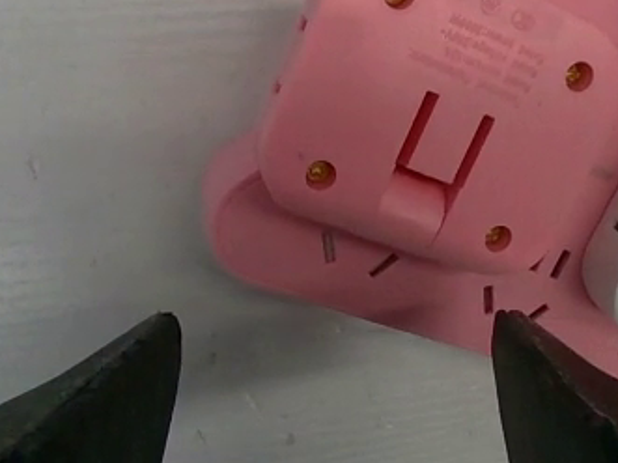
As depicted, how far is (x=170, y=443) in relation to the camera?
19.3 centimetres

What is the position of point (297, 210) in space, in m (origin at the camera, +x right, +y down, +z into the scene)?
(-0.002, -0.004, 0.138)

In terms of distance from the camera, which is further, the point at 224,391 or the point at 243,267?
the point at 224,391

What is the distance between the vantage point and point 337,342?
0.20 meters

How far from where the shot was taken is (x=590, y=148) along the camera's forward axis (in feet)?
0.46

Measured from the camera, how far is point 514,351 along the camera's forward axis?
12.7 cm

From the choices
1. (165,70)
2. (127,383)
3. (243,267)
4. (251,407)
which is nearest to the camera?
(127,383)

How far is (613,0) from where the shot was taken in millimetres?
146

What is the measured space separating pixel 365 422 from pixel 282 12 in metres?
0.11

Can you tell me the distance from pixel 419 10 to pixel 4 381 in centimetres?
13.0

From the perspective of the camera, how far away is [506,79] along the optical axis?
13.2 centimetres

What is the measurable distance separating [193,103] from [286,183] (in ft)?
0.18

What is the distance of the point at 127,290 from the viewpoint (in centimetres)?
18.3

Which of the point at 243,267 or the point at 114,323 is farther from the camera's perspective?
the point at 114,323

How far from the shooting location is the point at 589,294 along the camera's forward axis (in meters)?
0.17

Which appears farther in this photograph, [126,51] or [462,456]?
[462,456]

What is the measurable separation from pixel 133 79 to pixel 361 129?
0.07m

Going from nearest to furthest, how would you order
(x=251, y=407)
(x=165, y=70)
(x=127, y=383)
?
(x=127, y=383)
(x=165, y=70)
(x=251, y=407)

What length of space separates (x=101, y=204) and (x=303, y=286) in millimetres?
55

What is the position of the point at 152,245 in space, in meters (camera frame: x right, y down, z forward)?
(-0.038, 0.003, 0.182)

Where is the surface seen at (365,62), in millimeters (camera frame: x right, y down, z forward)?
(10, -30, 127)

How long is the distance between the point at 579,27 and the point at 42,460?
11.3 centimetres

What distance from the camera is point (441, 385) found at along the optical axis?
207mm
